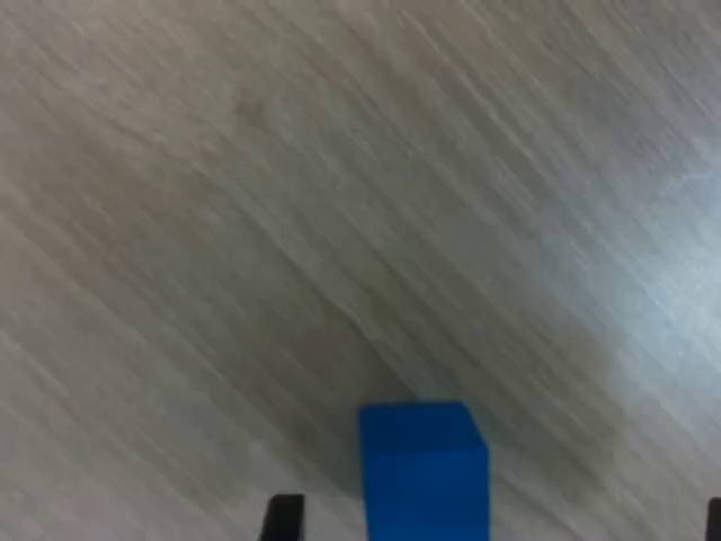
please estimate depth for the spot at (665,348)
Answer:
0.165 meters
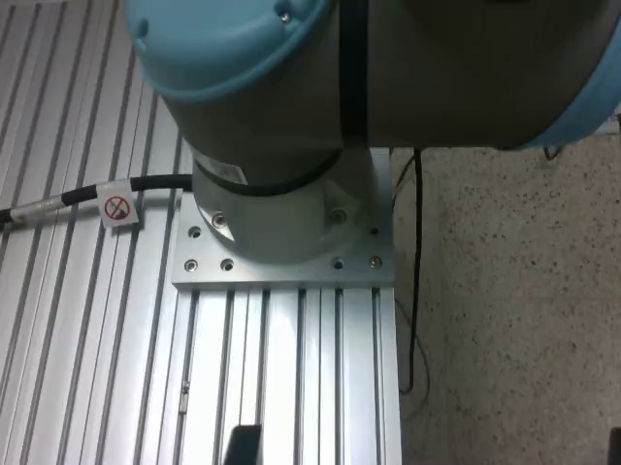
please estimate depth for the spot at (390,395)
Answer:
0.452 meters
